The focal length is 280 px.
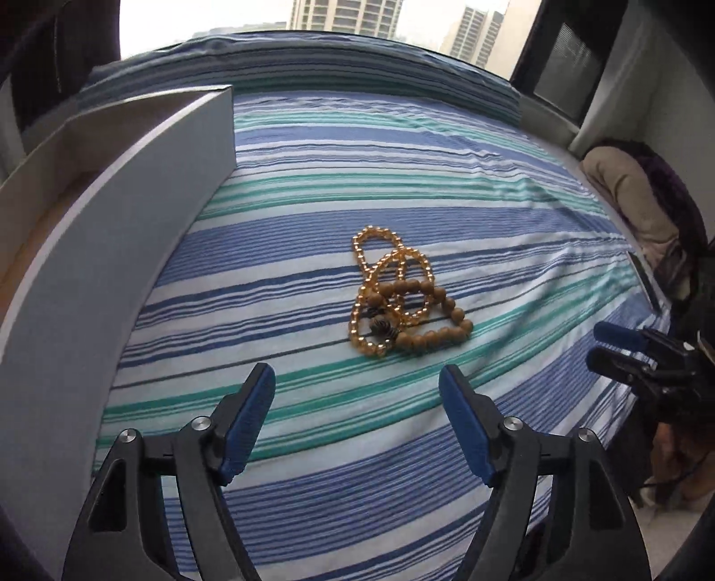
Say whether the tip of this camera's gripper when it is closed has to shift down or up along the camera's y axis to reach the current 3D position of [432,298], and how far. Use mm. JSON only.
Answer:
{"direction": "up", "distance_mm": 33}

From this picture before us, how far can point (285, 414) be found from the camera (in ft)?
0.493

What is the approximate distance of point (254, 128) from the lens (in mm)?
327

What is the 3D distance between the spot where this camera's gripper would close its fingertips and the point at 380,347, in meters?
0.053

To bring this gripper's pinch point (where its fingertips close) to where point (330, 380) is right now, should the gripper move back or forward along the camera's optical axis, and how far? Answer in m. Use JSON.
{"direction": "forward", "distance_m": 0.037}

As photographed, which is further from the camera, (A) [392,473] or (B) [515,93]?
(B) [515,93]

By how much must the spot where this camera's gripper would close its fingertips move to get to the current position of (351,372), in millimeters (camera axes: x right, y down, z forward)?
(-2, 14, 42)

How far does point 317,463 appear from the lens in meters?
0.138

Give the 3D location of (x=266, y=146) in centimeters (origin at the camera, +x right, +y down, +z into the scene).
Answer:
(-11.2, -18.9, 30.1)

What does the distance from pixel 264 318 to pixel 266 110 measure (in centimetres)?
38.8

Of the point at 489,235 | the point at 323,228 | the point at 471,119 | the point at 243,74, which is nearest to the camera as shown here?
the point at 323,228

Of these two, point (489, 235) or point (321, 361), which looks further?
point (489, 235)

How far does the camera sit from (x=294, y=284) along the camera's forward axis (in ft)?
0.657

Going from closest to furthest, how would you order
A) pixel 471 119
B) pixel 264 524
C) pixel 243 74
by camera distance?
1. pixel 264 524
2. pixel 243 74
3. pixel 471 119

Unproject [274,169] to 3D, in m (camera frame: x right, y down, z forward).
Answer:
(-0.090, -0.141, 0.276)

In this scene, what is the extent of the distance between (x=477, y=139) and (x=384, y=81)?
258mm

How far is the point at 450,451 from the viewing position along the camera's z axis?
0.152 meters

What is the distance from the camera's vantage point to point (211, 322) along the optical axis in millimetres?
172

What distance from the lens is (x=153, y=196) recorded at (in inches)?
5.81

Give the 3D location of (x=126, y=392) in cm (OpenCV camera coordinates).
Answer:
(-15.4, 6.5, 13.0)

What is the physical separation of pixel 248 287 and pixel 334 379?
91 mm

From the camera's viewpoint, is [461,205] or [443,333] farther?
[461,205]

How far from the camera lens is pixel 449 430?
16.1 centimetres

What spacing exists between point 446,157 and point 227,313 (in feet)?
1.225

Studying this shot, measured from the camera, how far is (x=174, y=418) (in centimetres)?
13.2

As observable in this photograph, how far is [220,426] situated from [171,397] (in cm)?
10.4

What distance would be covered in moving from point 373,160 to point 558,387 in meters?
0.327
